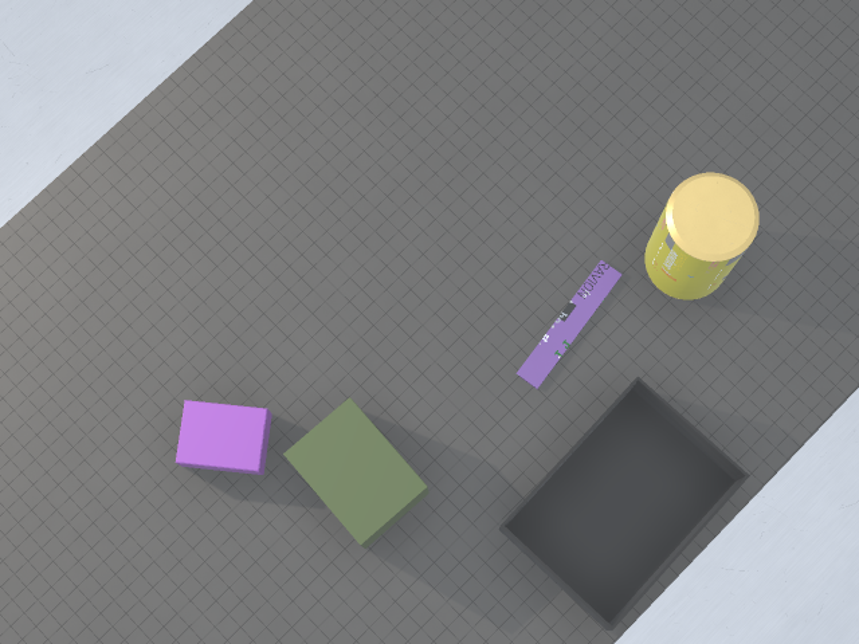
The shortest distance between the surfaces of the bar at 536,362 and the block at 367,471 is 11 centimetres.
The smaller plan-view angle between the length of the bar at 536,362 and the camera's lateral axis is 53°.
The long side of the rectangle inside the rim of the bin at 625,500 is 15 centimetres.
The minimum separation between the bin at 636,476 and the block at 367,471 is 6 centimetres.
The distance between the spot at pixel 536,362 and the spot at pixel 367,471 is 16 centimetres.
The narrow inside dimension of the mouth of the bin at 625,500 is 11 centimetres.
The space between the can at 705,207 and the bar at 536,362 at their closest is 2 centimetres.
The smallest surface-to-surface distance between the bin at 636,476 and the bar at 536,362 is 5 centimetres.
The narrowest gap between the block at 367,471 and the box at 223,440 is 2 centimetres.
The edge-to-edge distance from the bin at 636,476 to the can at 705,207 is 8 centimetres.
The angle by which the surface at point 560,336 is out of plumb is 90°.
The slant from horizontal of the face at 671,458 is 0°.
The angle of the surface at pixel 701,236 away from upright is 90°.
